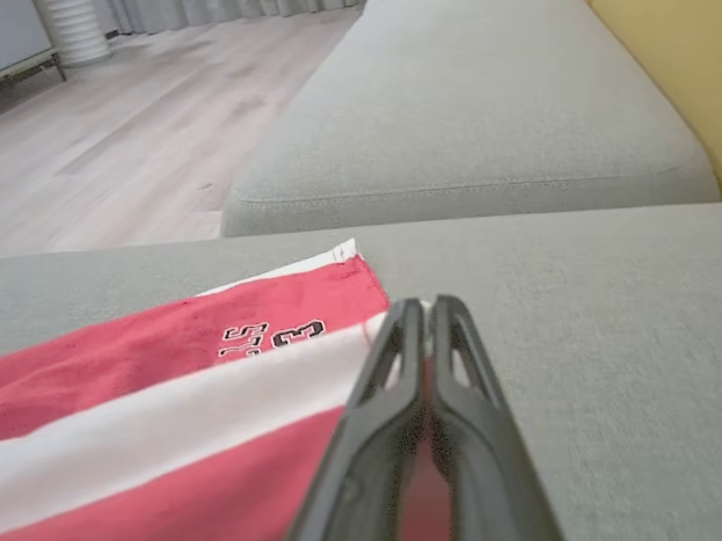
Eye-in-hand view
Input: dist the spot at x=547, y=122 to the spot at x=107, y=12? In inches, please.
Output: 151.6 inches
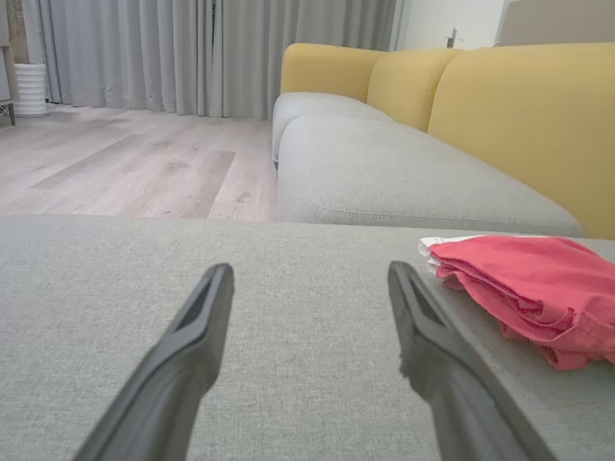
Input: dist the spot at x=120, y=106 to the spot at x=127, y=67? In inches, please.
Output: 13.3 inches
